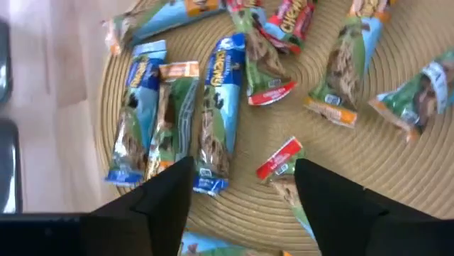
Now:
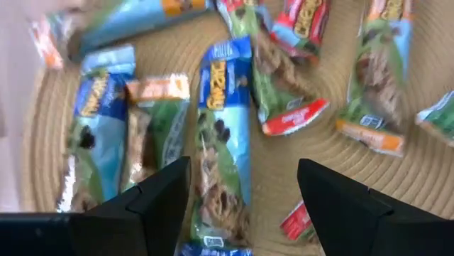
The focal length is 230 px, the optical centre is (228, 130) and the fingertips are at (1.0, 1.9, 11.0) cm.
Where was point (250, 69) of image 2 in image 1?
[243, 57]
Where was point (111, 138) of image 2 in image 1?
[148, 102]
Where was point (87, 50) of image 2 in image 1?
[136, 42]
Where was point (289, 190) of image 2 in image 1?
[265, 147]
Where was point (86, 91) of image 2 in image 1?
[134, 70]
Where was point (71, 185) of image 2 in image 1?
[123, 129]
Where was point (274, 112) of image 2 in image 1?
[257, 89]
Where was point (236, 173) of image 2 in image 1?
[223, 129]
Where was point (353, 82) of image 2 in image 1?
[324, 68]
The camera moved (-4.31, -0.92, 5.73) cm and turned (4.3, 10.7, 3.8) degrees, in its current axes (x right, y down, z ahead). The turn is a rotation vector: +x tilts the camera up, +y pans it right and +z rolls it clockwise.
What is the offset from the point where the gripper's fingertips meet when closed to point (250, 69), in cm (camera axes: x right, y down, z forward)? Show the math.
Same point in image 1: (243, 57)
Lens distortion: small
With the camera's turn undone = (243, 57) rotated by (-4.3, -10.7, -3.8) degrees = (196, 76)
Parallax in x = 196 − 250 = -54 px
Pixels from centre = 196 − 228 = -32 px
Depth = (focal length × move right − pixels from centre × move ahead) / parallax = (230 × (-4.31) − (-32) × 5.73) / (-54) = (-991.3 − (-183.36)) / (-54) = -807.94 / (-54) = 15.0 cm
Right of the camera = (x − centre x) × depth / focal length = (250 − 228) × 15.0 / 230 = 1.4 cm
Down from the camera = (y − centre y) × depth / focal length = (69 − 130) × 15.0 / 230 = -4.0 cm
From the fingertips = (right, down, depth) − fingertips = (1.4, -4.0, 15.0) − (1.0, 1.9, 11.0) = (0.4, -5.9, 4.0) cm
If I closed now, would that point be between the fingertips? no
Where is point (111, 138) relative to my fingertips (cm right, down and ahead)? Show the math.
Same point in image 1: (148, 102)
Lens distortion: small
With the camera's turn undone = (148, 102) rotated by (-4.3, -10.7, -3.8) degrees = (95, 125)
Parallax in x = 95 − 111 = -16 px
Pixels from centre = 95 − 228 = -133 px
Depth = (focal length × move right − pixels from centre × move ahead) / parallax = (230 × (-4.31) − (-133) × 5.73) / (-16) = (-991.3 − (-762.09)) / (-16) = -229.21 / (-16) = 14.3 cm
Right of the camera = (x − centre x) × depth / focal length = (111 − 228) × 14.3 / 230 = -7.3 cm
Down from the camera = (y − centre y) × depth / focal length = (138 − 130) × 14.3 / 230 = 0.5 cm
From the fingertips = (right, down, depth) − fingertips = (-7.3, 0.5, 14.3) − (1.0, 1.9, 11.0) = (-8.3, -1.4, 3.3) cm
If I closed now, would that point be between the fingertips? no
